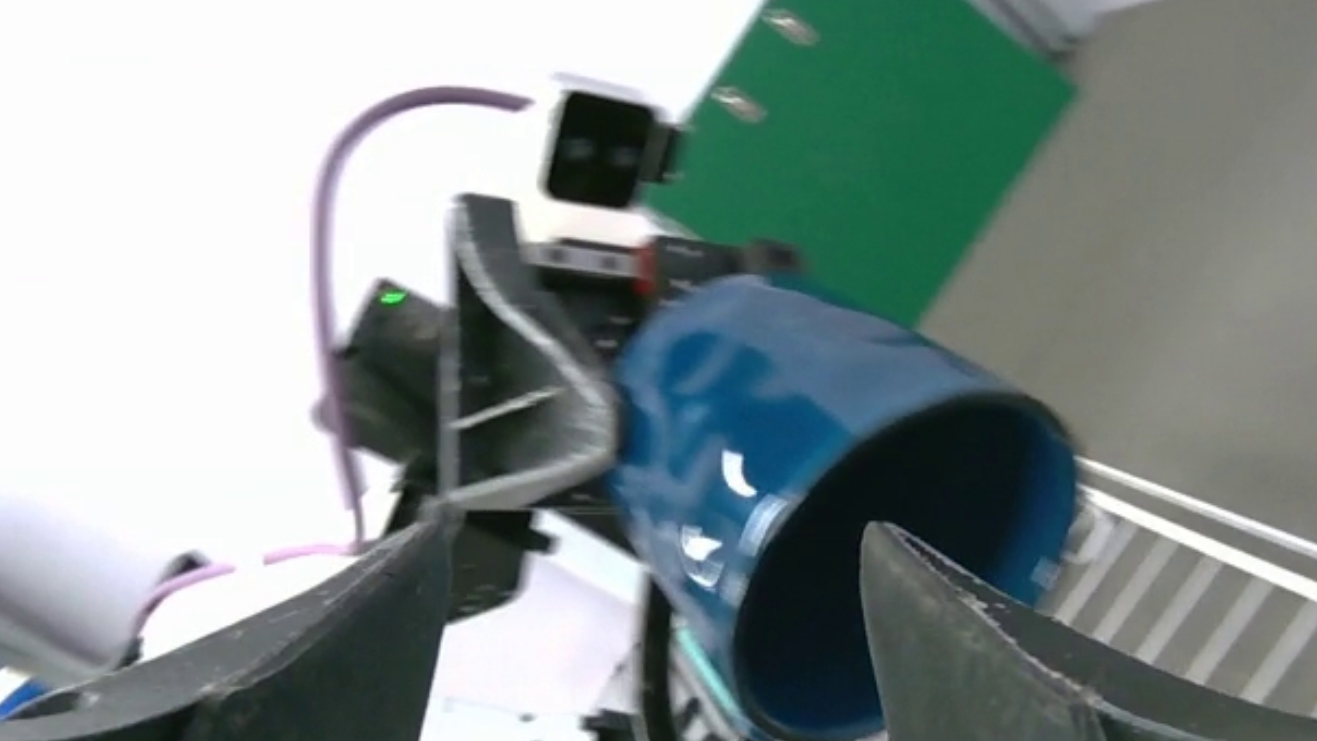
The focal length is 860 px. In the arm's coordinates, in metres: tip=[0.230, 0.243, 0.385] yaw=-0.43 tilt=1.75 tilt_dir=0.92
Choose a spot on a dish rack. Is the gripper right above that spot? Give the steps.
Dish rack: at (1250, 611)
Where the gripper would land: (735, 590)
Gap right in the picture ≈ 0.028 m
Gap up in the picture ≈ 0.188 m, after correcting for the viewing angle (in raw pixels, the point is below the landing spot)
Picture right, in the arm's axes = (cos(yaw), sin(yaw)) = (cos(-0.43), sin(-0.43)) = (0.909, -0.417)
Picture up, in the arm's axes = (-sin(yaw), cos(yaw)) = (0.417, 0.909)
Move = gap right * picture right + gap up * picture up = 0.028 * (0.909, -0.417) + 0.188 * (0.417, 0.909) = (0.104, 0.159) m
Goal = tip + move = (0.230, 0.243) + (0.104, 0.159) = (0.334, 0.402) m
Distance to move = sqrt(0.104^2 + 0.159^2) = 0.190 m
Lined up (within 0.02 m)? 0.190 >= 0.02, so no
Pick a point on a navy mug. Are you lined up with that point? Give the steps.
Navy mug: at (790, 417)
Where the gripper would land: (735, 590)
Gap right in the picture ≈ 0.025 m
Gap up in the picture ≈ 0.022 m
Picture right, in the arm's axes = (cos(yaw), sin(yaw)) = (cos(-0.43), sin(-0.43)) = (0.909, -0.417)
Picture up, in the arm's axes = (-sin(yaw), cos(yaw)) = (0.417, 0.909)
Move = gap right * picture right + gap up * picture up = 0.025 * (0.909, -0.417) + 0.022 * (0.417, 0.909) = (0.032, 0.010) m
Goal = tip + move = (0.230, 0.243) + (0.032, 0.010) = (0.262, 0.253) m
Distance to move = sqrt(0.032^2 + 0.010^2) = 0.034 m
Lined up (within 0.02 m)? 0.034 >= 0.02, so no
